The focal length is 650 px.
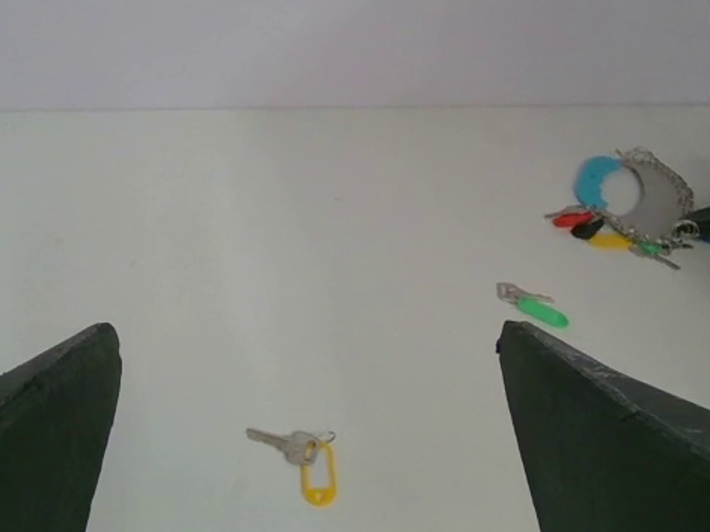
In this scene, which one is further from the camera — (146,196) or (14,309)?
(146,196)

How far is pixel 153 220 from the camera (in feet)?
1.956

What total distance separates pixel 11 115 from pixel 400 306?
1.521 ft

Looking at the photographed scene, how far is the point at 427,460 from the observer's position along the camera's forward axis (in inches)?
18.52

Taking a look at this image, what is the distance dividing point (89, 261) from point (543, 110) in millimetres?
610

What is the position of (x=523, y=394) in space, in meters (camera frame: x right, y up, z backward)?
(0.034, -0.026, -0.136)

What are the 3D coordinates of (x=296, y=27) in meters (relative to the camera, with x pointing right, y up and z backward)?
(-0.065, 0.260, -0.705)

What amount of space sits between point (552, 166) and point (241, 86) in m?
0.374

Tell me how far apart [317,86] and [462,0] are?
18.9cm

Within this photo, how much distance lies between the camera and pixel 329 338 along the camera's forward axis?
21.07 inches

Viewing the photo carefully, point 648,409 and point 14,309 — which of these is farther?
point 14,309

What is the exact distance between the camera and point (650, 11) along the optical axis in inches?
32.31

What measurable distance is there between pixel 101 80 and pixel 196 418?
0.415 m

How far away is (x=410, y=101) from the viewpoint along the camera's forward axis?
81.9 centimetres

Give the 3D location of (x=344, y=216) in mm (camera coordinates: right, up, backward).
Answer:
(-11, 49, -648)

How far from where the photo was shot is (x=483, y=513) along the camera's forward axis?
17.67 inches

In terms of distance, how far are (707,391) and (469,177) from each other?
0.315 m

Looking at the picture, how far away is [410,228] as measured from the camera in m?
0.653

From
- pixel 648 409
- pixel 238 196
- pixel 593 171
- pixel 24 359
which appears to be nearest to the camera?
pixel 648 409

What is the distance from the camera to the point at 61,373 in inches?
4.38

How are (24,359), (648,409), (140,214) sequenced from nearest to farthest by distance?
(648,409) < (24,359) < (140,214)

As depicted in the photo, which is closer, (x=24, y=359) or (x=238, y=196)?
(x=24, y=359)

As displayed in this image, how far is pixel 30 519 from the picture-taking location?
0.100 m
